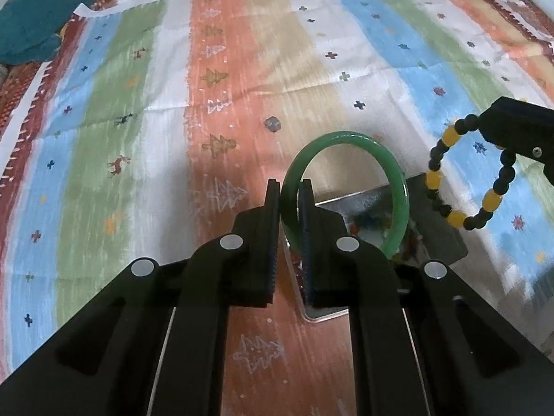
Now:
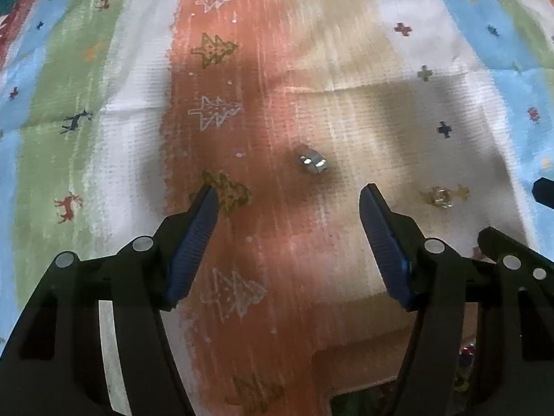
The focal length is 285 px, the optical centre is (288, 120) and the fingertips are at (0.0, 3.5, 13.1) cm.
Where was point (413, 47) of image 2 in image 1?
[338, 64]
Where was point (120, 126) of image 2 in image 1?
[157, 117]
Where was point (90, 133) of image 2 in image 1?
[136, 123]
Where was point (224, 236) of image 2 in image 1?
[222, 163]
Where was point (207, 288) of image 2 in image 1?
[210, 189]
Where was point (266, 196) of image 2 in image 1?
[247, 144]
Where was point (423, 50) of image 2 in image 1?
[345, 65]
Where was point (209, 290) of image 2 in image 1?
[212, 190]
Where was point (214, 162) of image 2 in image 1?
[216, 130]
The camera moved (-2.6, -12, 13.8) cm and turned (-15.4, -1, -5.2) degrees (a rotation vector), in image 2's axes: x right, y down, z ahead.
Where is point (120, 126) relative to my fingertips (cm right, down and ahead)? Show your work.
Same point in image 1: (157, 117)
Lens distortion: significant, but it mostly cancels in the depth
Corrected for the turn = (157, 117) rotated by (15.4, 1, 5.2) degrees = (162, 26)
Disparity in y = 26 - 126 = -100 px
Pixels from centre = 26 - 120 = -94 px
Depth = (focal length × move down - pixels from centre × move ahead) / disparity = (285 × (-12) - (-94) × 13.8) / (-100) = (-3420 - (-1297.2)) / (-100) = -2122.8 / (-100) = 21.2 cm
Right of the camera ≈ -14.3 cm
Down from the camera ≈ 0.5 cm
From the fingertips = (right, down, depth) - fingertips = (-14.3, 0.5, 21.2) - (0.0, 3.5, 13.1) = (-14.3, -3.0, 8.1) cm
Between the fingers? no
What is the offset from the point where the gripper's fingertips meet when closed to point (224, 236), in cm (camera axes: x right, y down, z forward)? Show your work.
Same point in image 1: (222, 163)
Lens distortion: small
Corrected for the turn = (222, 163) rotated by (15.4, 1, 5.2) degrees = (227, 80)
Disparity in y = 80 - 236 = -156 px
Pixels from centre = 80 - 120 = -40 px
Depth = (focal length × move down - pixels from centre × move ahead) / disparity = (285 × (-12) - (-40) × 13.8) / (-156) = (-3420 - (-552)) / (-156) = -2868 / (-156) = 18.4 cm
Right of the camera ≈ -4.5 cm
Down from the camera ≈ 8.1 cm
From the fingertips = (right, down, depth) - fingertips = (-4.5, 8.1, 18.4) - (0.0, 3.5, 13.1) = (-4.5, 4.6, 5.3) cm
Between the fingers? no
